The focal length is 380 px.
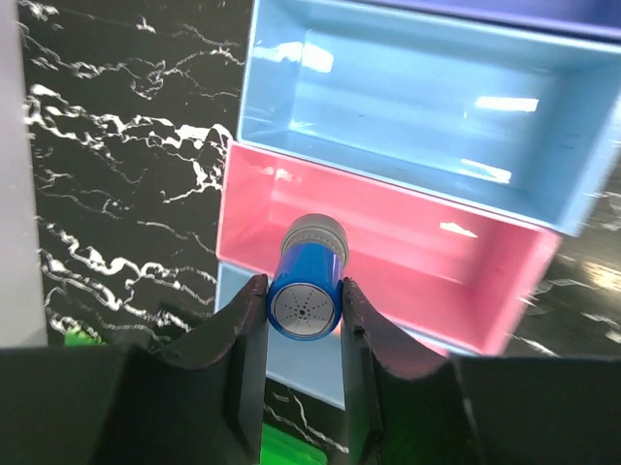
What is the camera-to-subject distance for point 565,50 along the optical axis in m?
0.159

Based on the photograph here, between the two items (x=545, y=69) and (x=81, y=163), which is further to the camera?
(x=81, y=163)

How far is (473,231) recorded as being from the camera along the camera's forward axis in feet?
0.807

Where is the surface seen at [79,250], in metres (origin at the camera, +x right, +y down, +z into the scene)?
(-0.237, 0.015, 0.381)

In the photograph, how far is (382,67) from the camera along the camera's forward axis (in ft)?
0.761

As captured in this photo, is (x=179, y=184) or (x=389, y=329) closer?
(x=389, y=329)

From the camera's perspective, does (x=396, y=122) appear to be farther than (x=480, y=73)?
Yes

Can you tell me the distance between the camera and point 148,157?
12.45 inches

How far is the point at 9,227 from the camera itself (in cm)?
36.5

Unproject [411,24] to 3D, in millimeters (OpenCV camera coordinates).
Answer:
(49, -104, 183)

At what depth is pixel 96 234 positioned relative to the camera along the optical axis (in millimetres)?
366

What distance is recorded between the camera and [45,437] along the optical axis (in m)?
0.029

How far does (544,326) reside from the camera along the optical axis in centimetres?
25.5

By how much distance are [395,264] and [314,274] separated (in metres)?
0.156

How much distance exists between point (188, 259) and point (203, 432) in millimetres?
298

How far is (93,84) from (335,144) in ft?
0.709

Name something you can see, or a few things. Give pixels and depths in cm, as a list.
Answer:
- blue bin [417,107]: 23.3 cm
- pink bin [417,257]: 26.4 cm
- blue tube [309,260]: 13.4 cm
